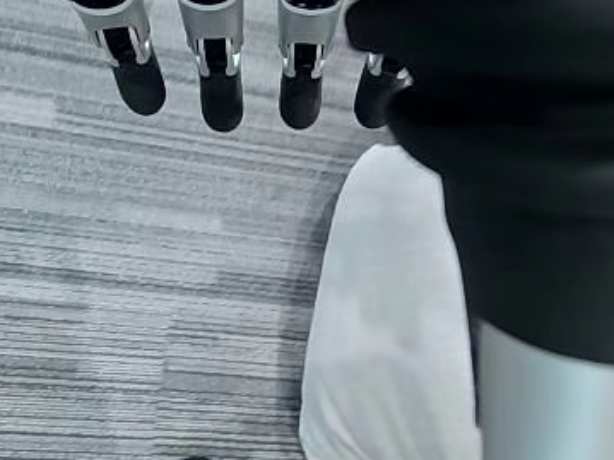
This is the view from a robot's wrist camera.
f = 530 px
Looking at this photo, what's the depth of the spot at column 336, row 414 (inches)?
19.6 in, roughly.
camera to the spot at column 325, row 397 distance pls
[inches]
That's 20.0 in.
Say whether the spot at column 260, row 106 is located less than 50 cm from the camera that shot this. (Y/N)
N
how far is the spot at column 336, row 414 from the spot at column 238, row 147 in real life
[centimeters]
33.7 cm or so.
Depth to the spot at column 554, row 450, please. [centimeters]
About 7.3 cm.
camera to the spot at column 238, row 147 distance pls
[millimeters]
Looks like 661 mm.
